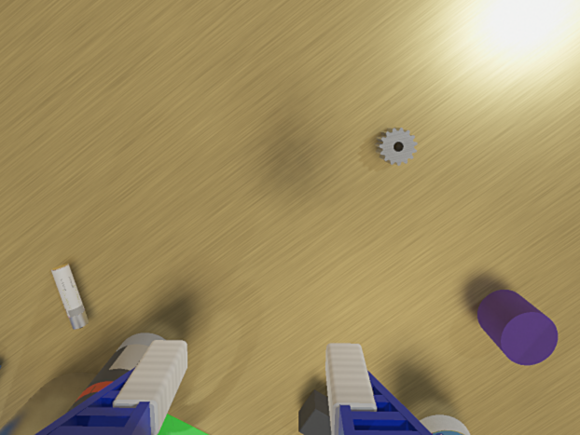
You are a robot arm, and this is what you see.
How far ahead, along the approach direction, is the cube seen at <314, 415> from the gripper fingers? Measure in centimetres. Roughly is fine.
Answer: That'd be 15 centimetres.
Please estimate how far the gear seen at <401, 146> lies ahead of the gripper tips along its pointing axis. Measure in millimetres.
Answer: 162 millimetres or so.
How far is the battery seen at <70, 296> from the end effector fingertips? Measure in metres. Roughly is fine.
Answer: approx 0.23 metres
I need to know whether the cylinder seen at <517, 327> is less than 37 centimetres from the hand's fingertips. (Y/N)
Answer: Y
